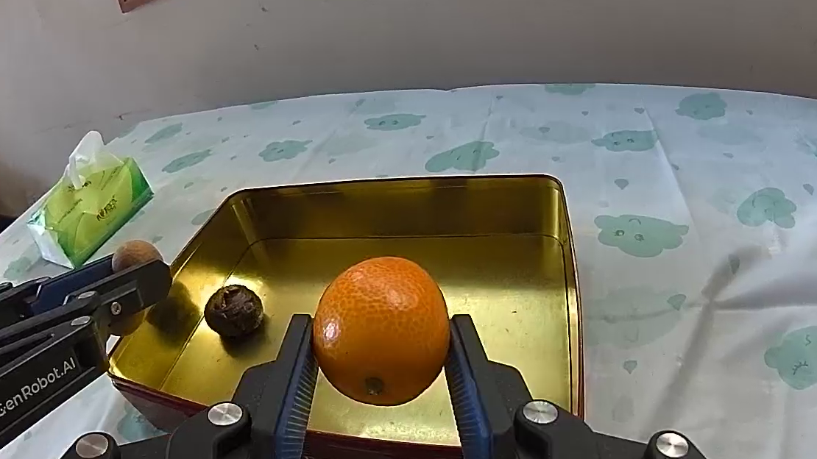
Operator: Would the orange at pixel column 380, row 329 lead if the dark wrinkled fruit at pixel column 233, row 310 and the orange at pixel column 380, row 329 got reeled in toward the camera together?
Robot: yes
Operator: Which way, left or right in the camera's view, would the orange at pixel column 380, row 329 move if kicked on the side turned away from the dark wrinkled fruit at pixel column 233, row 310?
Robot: left
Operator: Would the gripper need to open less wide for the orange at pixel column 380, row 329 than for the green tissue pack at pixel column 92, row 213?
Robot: yes
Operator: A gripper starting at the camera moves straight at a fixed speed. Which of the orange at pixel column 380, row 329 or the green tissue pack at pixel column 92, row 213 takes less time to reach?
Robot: the orange
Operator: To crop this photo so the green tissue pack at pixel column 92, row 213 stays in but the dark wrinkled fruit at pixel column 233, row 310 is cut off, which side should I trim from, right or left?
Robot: right
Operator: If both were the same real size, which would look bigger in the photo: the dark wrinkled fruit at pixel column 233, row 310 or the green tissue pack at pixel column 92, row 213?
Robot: the dark wrinkled fruit
